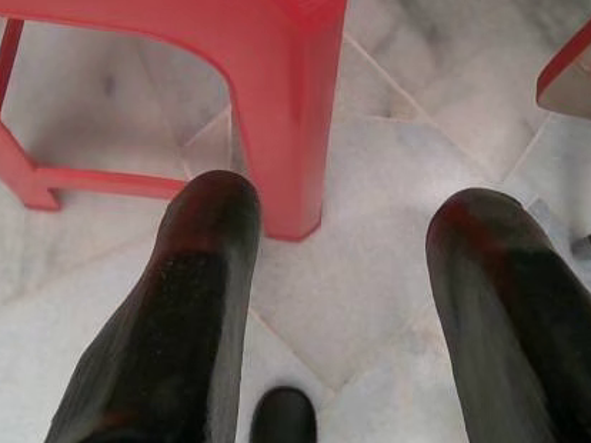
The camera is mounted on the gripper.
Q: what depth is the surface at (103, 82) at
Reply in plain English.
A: Measured from the camera, the surface at (103, 82) is 68.6 centimeters away.
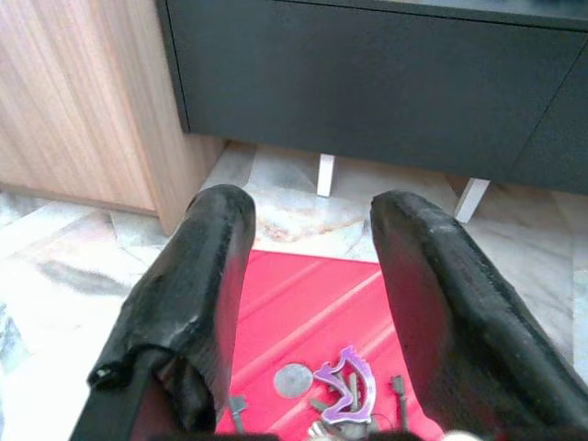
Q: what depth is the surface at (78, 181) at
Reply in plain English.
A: Measured from the camera, the surface at (78, 181) is 92.2 centimeters away.
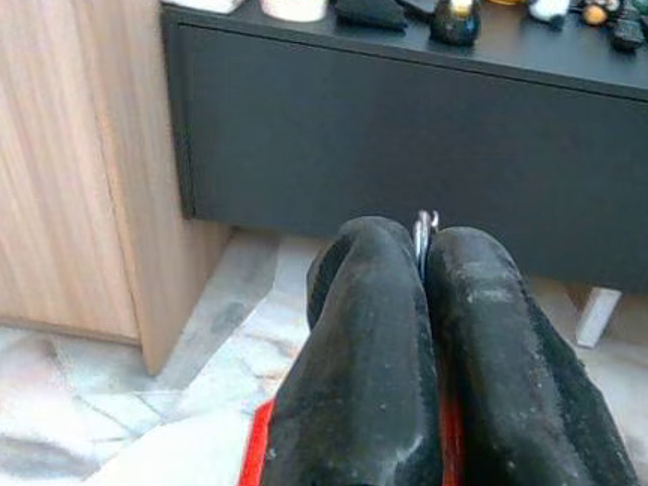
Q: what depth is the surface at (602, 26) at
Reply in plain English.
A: Measured from the camera, the surface at (602, 26) is 97.9 centimeters away.
